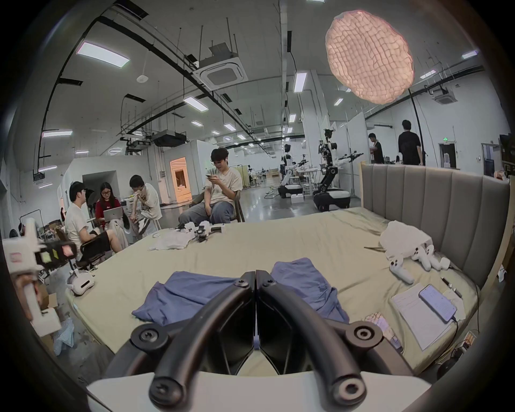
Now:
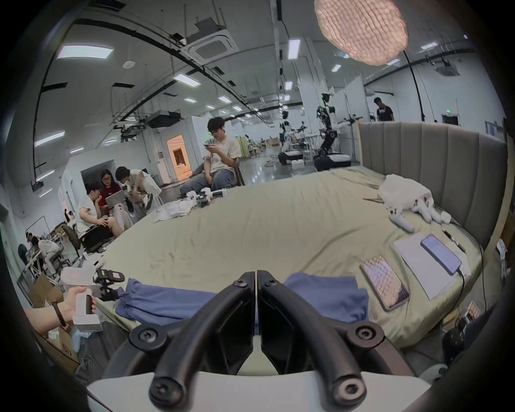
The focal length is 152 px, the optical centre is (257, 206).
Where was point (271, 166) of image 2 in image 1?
[270, 199]
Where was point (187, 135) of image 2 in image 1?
[190, 158]
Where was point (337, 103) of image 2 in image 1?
[338, 138]
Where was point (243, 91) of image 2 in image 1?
[249, 121]
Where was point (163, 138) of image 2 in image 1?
[167, 158]
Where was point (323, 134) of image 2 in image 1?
[324, 170]
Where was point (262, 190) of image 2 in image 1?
[261, 229]
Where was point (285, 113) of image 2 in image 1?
[287, 146]
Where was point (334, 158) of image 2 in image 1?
[333, 194]
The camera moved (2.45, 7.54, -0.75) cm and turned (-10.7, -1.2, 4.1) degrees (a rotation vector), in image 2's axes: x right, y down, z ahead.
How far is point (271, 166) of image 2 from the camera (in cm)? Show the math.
Same point in image 1: (270, 199)
Lens distortion: small
Corrected for the turn = (270, 199) rotated by (10.7, 1.2, -4.1) degrees = (272, 169)
Shift in y = 169 - 166 = 3 px, too small to triangulate
Depth: about 451.2 cm
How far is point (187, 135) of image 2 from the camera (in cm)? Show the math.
Same point in image 1: (190, 158)
Lens distortion: too large to triangulate
Depth: about 642.8 cm
